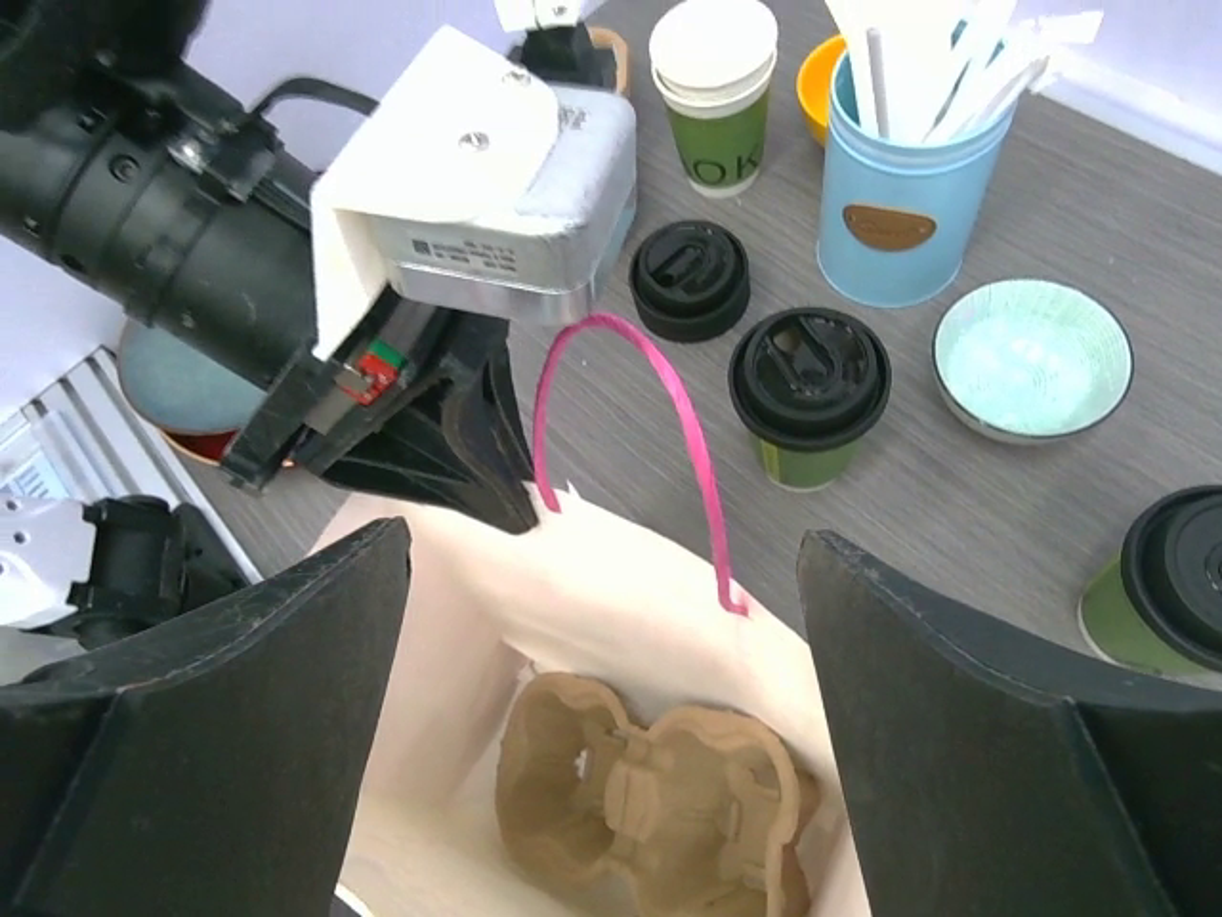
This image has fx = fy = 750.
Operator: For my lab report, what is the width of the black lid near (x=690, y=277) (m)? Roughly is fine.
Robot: 0.08 meters
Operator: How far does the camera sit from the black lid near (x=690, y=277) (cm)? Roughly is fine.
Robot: 54 centimeters
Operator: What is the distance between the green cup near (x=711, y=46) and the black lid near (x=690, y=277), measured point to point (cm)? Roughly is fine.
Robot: 16 centimeters
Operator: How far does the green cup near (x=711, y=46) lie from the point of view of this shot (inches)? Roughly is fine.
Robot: 20 inches
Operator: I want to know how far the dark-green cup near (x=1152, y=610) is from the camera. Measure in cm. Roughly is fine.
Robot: 34 centimeters
